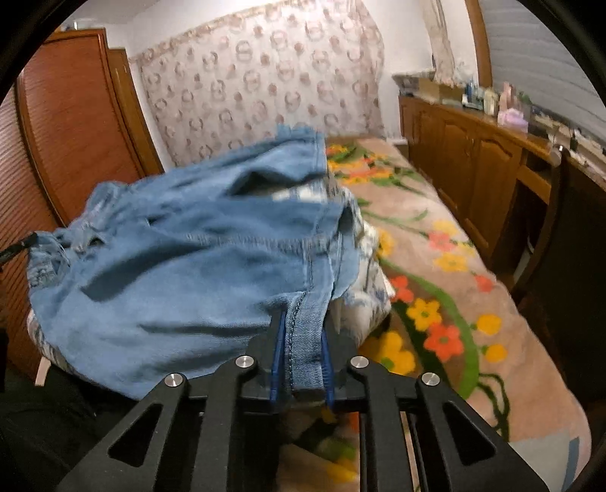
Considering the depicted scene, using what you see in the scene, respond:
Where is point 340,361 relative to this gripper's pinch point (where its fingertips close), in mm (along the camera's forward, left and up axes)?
(-49, -13, 1)

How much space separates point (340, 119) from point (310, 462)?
7.255 ft

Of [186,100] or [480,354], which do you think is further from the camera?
[186,100]

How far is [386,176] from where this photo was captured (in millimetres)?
823

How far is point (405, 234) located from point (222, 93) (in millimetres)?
2086

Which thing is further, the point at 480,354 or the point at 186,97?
the point at 186,97

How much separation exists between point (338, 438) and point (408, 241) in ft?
1.46

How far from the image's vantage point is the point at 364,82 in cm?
157.7

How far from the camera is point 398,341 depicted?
0.35 m

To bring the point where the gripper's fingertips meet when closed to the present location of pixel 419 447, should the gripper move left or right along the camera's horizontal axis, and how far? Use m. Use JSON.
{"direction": "right", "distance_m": 0.035}

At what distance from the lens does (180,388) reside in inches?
2.45

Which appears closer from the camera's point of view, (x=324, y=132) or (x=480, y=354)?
(x=480, y=354)

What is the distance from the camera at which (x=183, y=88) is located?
5.420 ft

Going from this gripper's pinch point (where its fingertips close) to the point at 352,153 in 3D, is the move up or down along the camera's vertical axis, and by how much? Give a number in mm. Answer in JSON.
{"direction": "up", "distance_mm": 563}

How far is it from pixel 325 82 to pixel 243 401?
2.23 m

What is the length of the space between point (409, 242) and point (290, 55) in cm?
197.9

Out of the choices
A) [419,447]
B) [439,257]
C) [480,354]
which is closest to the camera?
[419,447]

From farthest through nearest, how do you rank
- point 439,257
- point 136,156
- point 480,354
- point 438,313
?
point 136,156, point 439,257, point 438,313, point 480,354

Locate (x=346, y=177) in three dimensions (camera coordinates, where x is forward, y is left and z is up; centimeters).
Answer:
(86.2, -17.7, 31.6)

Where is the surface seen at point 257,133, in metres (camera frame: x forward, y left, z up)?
(1.966, 0.379, 1.157)

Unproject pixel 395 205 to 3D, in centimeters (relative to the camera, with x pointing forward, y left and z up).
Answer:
(66.1, -28.1, 16.4)

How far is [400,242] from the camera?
53.5 centimetres

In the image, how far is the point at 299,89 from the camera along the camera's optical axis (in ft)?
5.59

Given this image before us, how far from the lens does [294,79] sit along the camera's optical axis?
1645mm

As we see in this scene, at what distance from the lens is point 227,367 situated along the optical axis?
0.239 feet

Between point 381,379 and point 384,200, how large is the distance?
69.9 cm

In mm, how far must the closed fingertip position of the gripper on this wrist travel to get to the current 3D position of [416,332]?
307
